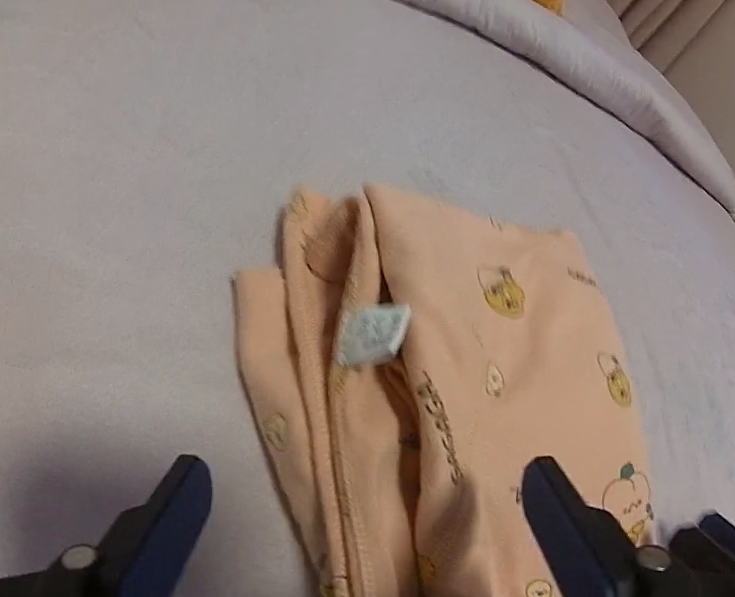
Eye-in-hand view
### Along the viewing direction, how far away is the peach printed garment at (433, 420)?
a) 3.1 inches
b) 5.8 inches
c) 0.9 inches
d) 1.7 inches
b)

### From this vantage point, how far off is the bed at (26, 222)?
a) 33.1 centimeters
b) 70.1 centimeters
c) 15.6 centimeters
c)

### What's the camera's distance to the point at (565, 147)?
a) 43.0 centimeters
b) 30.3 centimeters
a)

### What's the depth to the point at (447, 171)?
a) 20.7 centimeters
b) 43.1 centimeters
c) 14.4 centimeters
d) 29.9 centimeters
d)

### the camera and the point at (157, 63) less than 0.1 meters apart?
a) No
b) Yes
a)

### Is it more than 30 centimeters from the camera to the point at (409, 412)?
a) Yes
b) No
b)

